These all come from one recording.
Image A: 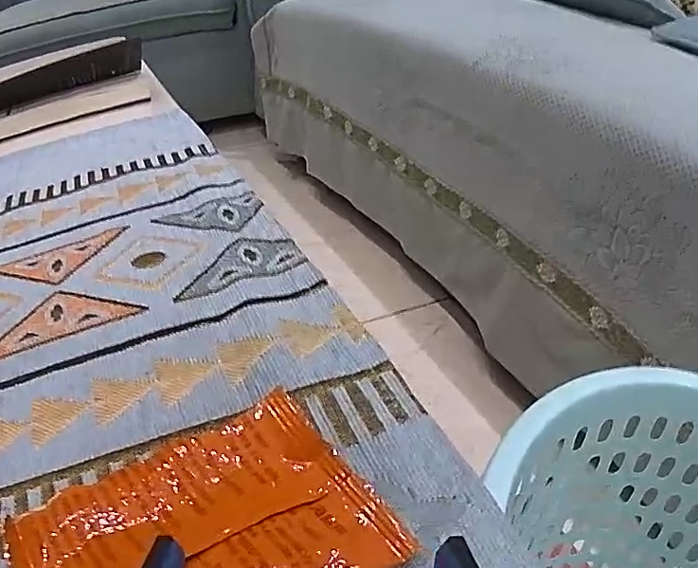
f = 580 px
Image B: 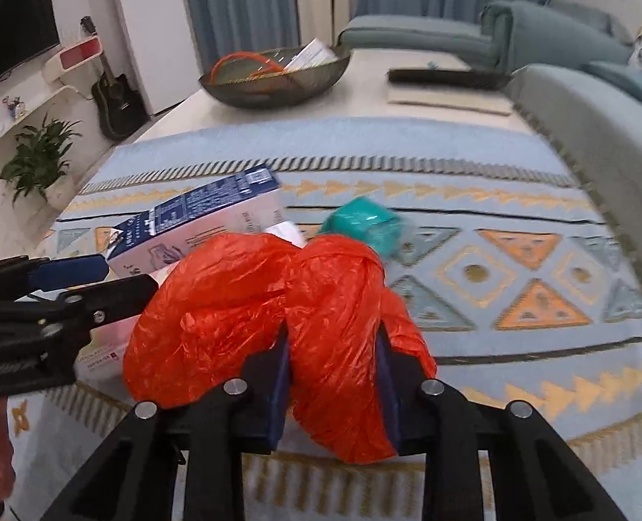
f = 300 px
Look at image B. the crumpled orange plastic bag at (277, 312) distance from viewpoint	11.0 centimeters
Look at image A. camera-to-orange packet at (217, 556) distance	14.4 centimeters
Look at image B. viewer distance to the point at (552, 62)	71.7 centimeters
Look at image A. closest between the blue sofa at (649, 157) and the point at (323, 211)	the blue sofa at (649, 157)
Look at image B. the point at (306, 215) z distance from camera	25.1 centimeters
